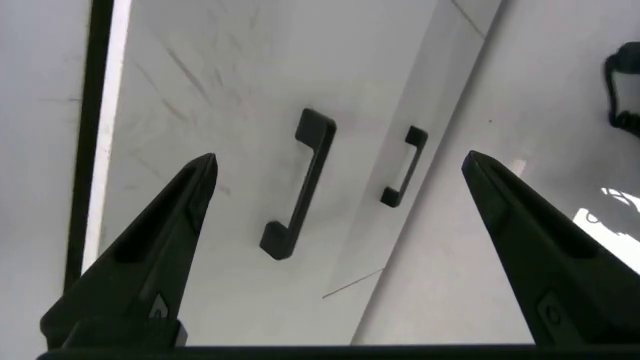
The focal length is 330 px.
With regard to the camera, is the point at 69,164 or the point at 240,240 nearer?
the point at 69,164

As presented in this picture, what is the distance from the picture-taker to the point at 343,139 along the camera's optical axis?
0.27m

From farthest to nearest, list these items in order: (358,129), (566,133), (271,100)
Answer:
(566,133) > (358,129) > (271,100)

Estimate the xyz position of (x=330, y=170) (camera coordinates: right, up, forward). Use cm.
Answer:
(1.0, 1.3, 27.1)

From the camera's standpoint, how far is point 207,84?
0.17 meters

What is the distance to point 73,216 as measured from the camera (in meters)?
0.15

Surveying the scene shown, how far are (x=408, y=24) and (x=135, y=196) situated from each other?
235 mm

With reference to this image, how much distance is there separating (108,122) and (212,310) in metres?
0.15

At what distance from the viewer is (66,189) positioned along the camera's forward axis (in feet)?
0.49

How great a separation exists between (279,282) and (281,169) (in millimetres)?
112

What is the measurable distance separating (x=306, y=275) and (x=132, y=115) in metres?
0.22

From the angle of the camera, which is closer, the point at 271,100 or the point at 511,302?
the point at 271,100

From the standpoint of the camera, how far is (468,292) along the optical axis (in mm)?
532

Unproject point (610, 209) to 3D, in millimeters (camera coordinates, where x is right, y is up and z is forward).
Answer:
(381, -29, 423)

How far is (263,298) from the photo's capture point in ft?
0.93

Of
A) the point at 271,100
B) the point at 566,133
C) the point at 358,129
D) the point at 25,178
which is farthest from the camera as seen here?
the point at 566,133

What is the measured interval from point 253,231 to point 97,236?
0.10 m

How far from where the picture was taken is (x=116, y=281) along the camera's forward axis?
0.07 m

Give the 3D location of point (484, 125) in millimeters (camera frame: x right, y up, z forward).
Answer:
(265, 98, 520)

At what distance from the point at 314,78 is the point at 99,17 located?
0.401 feet

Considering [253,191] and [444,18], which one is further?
[444,18]

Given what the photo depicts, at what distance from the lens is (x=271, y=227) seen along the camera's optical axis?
0.787 ft

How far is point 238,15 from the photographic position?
167 millimetres
